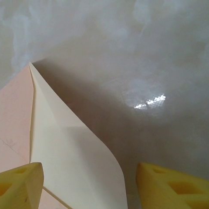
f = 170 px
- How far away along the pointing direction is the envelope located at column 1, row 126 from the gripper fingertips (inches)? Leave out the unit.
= 2.8
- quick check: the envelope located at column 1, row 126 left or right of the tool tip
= left
